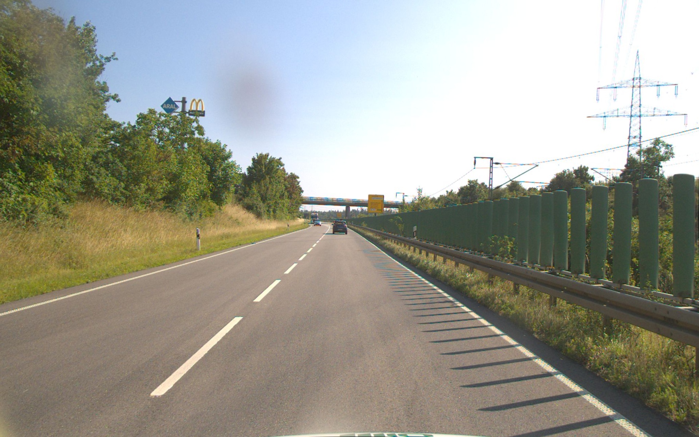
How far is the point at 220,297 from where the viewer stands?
11.9 m

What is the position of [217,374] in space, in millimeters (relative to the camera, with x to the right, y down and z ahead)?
(-1375, 1522, 5876)

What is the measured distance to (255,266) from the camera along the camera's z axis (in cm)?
2028

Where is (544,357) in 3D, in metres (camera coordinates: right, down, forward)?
(2.17, 1.56, 6.75)

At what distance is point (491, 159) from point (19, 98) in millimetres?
40360

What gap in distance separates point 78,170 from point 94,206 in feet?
13.4

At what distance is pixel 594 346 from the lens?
6.96 metres

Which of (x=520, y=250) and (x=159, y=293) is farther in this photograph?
(x=159, y=293)

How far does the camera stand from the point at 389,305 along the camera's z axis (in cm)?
1086

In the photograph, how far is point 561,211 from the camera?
366 inches

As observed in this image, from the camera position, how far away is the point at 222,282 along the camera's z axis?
14959 millimetres

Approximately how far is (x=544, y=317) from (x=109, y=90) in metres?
26.1

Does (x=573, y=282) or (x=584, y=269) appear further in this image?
(x=584, y=269)

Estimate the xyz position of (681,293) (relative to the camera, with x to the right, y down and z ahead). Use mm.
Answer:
(3237, 741, 5828)

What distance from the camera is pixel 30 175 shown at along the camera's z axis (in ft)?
66.7

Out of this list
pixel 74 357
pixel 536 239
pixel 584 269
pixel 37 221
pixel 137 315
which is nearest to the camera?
pixel 74 357

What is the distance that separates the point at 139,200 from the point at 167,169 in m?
6.14

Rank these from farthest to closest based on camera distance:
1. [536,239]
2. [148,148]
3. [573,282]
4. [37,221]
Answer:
[148,148]
[37,221]
[536,239]
[573,282]

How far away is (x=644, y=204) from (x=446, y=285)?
7961 mm

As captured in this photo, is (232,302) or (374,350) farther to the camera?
(232,302)

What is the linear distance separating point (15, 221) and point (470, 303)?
14975 mm

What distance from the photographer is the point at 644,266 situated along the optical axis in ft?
21.8

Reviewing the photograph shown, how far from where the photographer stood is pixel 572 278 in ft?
29.5
